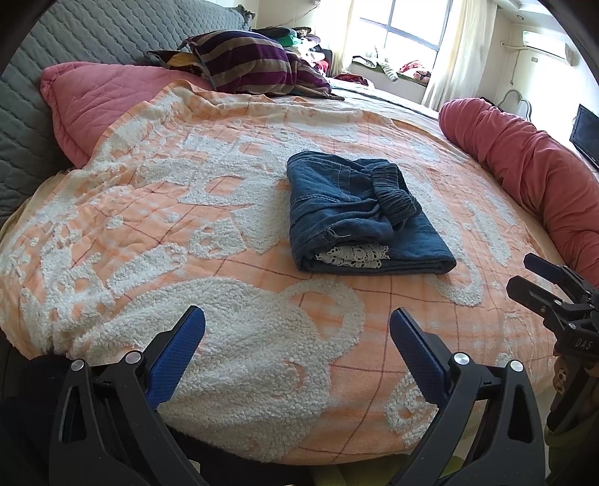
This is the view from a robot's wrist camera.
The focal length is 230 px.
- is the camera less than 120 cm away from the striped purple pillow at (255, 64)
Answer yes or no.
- Yes
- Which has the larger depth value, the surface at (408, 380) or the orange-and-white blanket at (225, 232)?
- The orange-and-white blanket at (225, 232)
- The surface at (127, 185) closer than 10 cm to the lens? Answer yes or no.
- No
